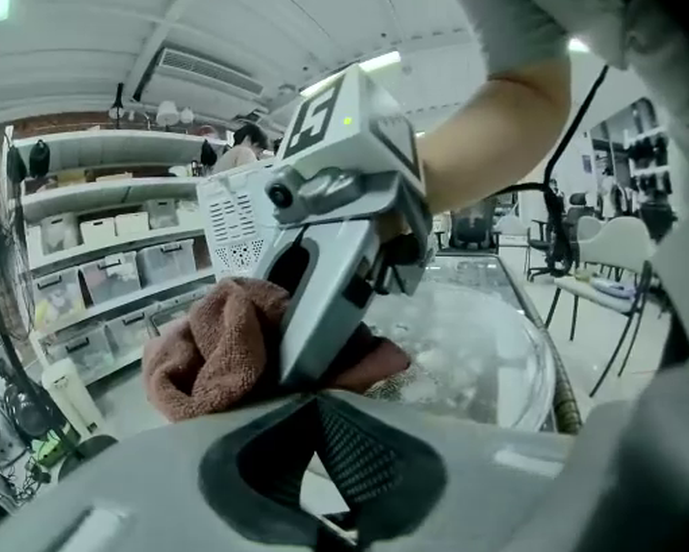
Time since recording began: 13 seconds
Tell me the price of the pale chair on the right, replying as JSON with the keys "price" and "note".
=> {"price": null, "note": "The chair's price can't be told from the photo."}
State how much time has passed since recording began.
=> 13 seconds have passed since recording began.
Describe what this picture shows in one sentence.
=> In a bright room with storage shelves and chairs, a person's arm extends to a grey and white hand-held gripper device next to a reddish-brown towel, with another gripper's jaws in the foreground.
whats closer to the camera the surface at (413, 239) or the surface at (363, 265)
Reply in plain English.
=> I'd say the surface at (363, 265).
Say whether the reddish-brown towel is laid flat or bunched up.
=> The towel is bunched up.
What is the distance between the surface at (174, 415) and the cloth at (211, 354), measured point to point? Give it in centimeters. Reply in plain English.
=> 3.9 centimetres or so.
